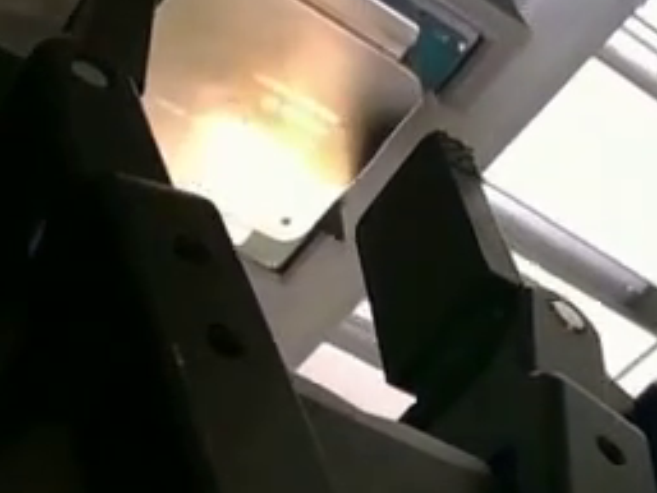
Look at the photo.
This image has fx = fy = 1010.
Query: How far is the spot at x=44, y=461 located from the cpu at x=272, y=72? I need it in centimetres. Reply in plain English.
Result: Looks like 8.7 cm.
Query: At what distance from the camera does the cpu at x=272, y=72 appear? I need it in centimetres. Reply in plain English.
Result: Approximately 14.9 cm.
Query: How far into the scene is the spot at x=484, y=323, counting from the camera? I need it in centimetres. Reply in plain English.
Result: That's 12.4 cm.
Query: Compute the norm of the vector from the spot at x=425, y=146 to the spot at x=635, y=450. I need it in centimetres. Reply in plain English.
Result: I'd say 6.4 cm.
